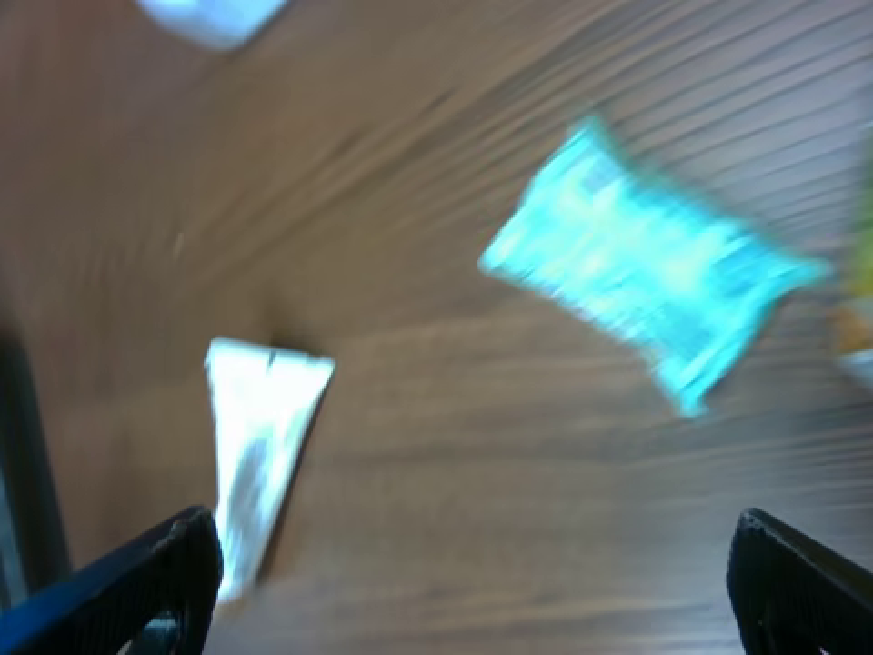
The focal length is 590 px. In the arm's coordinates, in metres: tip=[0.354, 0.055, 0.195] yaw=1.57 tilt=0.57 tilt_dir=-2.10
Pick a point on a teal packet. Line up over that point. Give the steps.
Teal packet: pixel (612, 244)
Going straight down, the gripper lands at: (676, 353)
Offset right in the image: about -0.030 m
Offset up in the image: about 0.045 m
Image right, in the arm's axes = (cos(yaw), sin(yaw)) = (cos(1.57), sin(1.57)) = (0.001, 1.000)
Image up, in the arm's axes = (-sin(yaw), cos(yaw)) = (-1.000, 0.001)
Move = offset right * image right + offset up * image up = -0.030 * (0.001, 1.000) + 0.045 * (-1.000, 0.001) = (-0.045, -0.030) m
Goal = tip + move = (0.354, 0.055) + (-0.045, -0.030) = (0.309, 0.025) m
Length of the move = sqrt((-0.045)^2 + (-0.030)^2) = 0.054 m
Lined up already (within 0.02 m)? 0.054 >= 0.02, so no
